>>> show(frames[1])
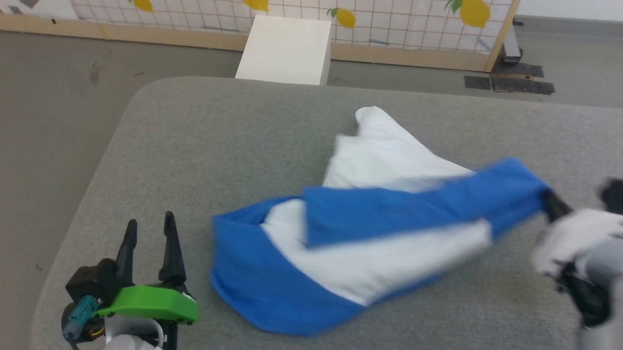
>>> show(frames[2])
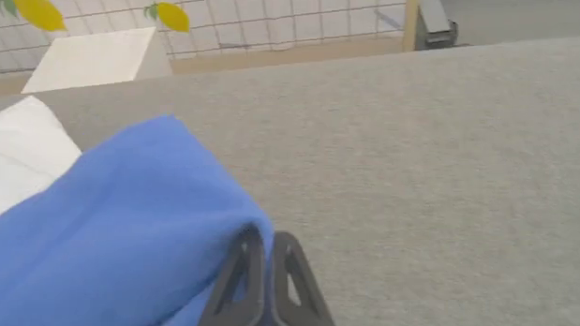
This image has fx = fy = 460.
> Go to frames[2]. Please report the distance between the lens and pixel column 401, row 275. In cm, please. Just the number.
21.9
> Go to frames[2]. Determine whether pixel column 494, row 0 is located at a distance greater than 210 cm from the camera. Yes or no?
No.
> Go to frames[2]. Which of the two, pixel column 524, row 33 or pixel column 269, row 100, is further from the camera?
pixel column 524, row 33
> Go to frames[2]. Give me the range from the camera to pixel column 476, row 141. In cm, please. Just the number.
27.9
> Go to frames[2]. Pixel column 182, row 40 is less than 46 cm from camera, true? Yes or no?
No.
